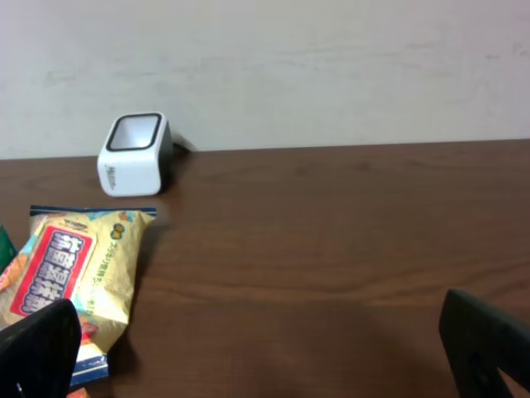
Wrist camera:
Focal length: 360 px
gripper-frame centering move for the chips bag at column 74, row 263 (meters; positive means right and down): (-0.164, 0.120)
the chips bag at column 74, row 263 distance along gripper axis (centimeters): 19.9
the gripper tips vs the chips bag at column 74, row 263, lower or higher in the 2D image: lower
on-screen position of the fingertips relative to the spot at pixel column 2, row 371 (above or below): above
